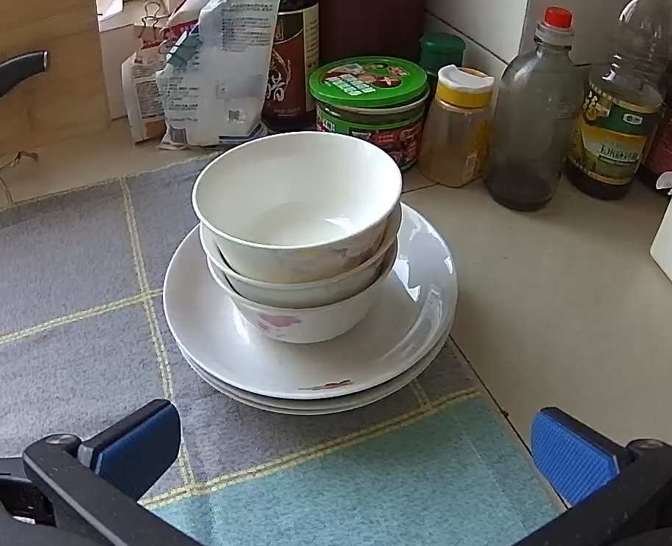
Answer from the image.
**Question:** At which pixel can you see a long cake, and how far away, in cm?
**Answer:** There isn't a long cake in this view.

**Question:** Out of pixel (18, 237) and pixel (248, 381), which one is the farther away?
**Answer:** pixel (18, 237)

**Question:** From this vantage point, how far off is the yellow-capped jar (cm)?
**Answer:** 43.6 cm

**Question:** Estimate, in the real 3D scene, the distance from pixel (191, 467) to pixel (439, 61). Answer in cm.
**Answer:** 38.0 cm

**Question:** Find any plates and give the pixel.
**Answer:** (414, 322)

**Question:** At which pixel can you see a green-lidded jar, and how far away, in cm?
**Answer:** (370, 102), 42.3 cm

